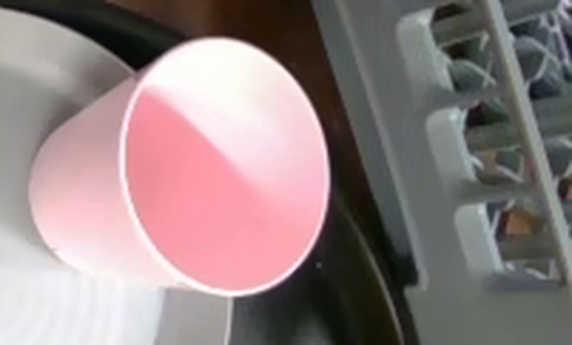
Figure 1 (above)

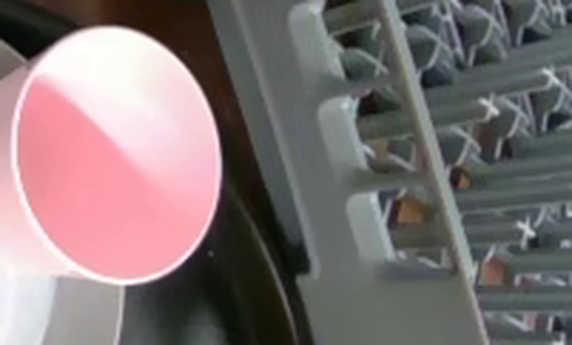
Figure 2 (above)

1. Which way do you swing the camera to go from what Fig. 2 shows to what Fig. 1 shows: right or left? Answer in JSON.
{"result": "left"}
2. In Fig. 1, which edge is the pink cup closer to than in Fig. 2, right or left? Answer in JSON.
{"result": "right"}
